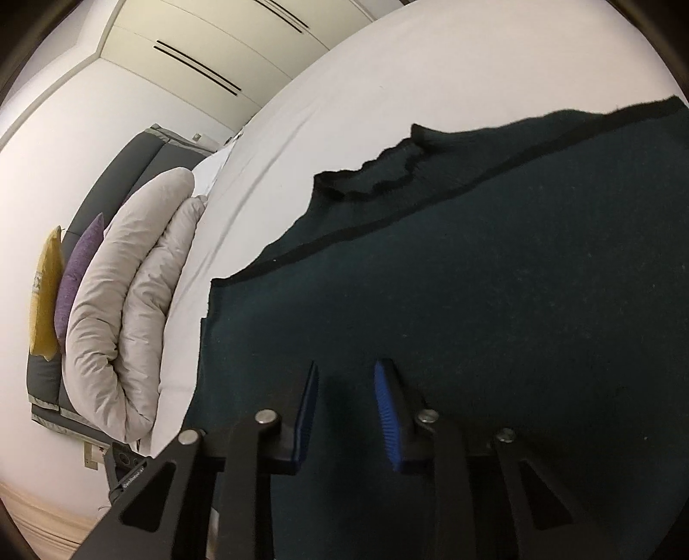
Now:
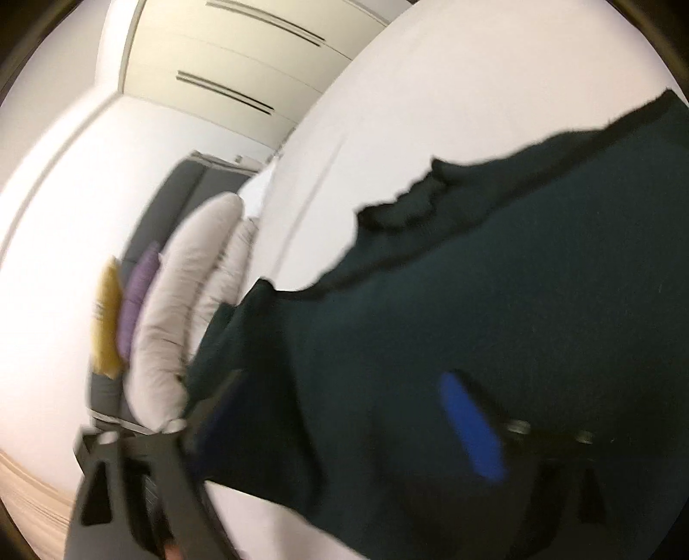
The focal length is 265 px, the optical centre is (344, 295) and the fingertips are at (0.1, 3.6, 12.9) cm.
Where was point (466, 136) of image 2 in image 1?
[451, 115]
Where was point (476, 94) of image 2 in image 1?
[466, 79]
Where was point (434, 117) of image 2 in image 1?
[416, 97]
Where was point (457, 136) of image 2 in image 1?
[442, 115]
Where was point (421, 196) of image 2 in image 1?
[395, 162]
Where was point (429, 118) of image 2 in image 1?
[410, 97]
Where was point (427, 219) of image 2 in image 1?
[400, 186]
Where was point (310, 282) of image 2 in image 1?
[252, 258]
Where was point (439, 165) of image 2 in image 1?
[421, 131]
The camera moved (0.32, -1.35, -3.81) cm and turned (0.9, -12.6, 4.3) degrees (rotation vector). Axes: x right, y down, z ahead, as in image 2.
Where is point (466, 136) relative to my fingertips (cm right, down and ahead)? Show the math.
Match in image 1: (451, 115)
Lens distortion: too large to triangulate
Depth by eye ≈ 17.8 cm
Right of the camera ≈ 10.3 cm
Down from the camera ≈ -13.5 cm
Offset = (right, down, depth) - fingertips = (10.3, -13.5, 17.8) - (0.1, 3.6, 12.9) = (10.2, -17.1, 4.9) cm
If I closed now, would that point be between the fingertips? no
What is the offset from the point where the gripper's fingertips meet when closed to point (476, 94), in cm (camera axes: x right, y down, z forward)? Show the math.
Match in image 1: (466, 79)
Lens distortion: too large to triangulate
Depth by eye ≈ 17.4 cm
Right of the camera ≈ 12.6 cm
Down from the camera ≈ -19.2 cm
Offset = (right, down, depth) - fingertips = (12.6, -19.2, 17.4) - (0.1, 3.6, 12.9) = (12.5, -22.8, 4.5) cm
If I closed now, would that point be between the fingertips? no
